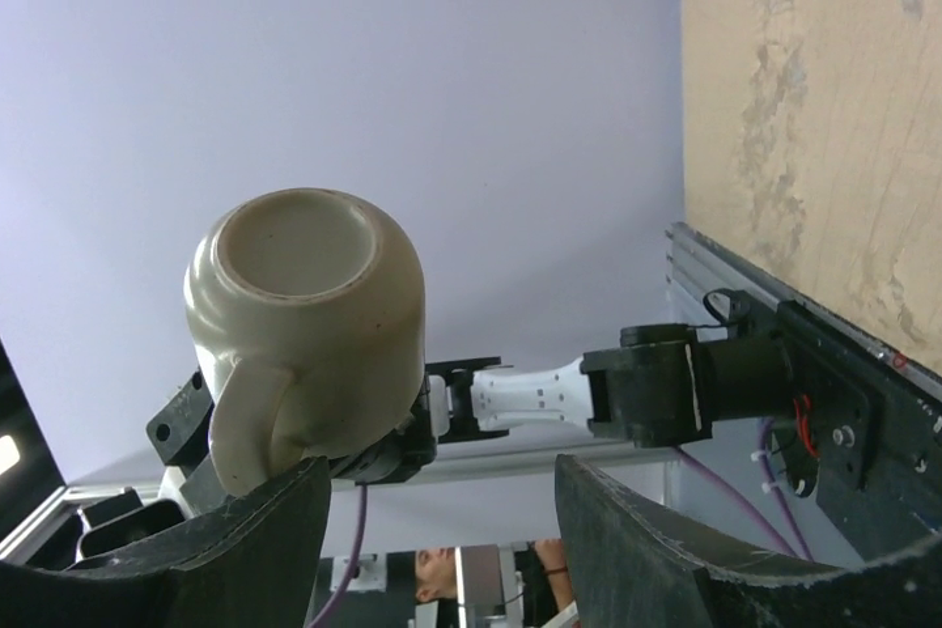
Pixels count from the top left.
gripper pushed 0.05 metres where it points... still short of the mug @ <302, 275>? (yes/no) No
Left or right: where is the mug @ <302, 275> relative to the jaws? Left, that's it.
